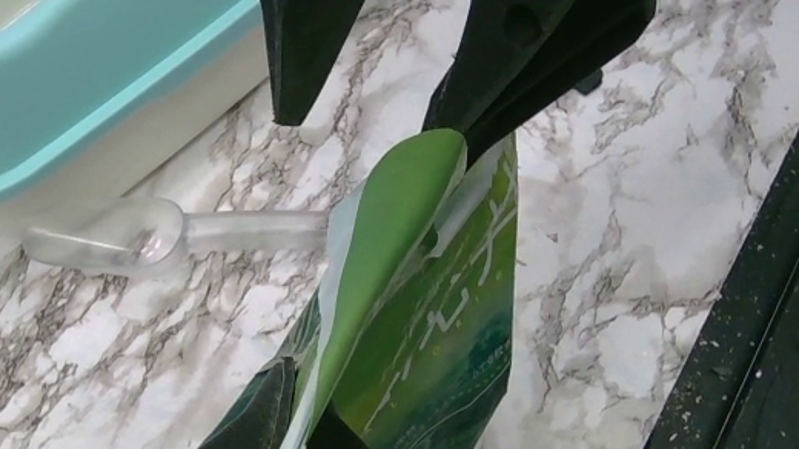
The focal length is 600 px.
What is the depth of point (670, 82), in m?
0.463
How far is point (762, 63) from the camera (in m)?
0.457
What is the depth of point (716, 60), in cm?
46.5
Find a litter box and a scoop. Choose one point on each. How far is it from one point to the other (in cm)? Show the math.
Litter box: pixel (17, 71), depth ≈ 36.4 cm
Scoop: pixel (140, 236), depth ≈ 47.6 cm
Gap in the image plane ≈ 9.7 cm
Depth gap = 47.6 - 36.4 = 11.2 cm
Total distance = √(gap in the image plane² + depth gap²) = √(9.7² + 11.2²) = 14.8 cm
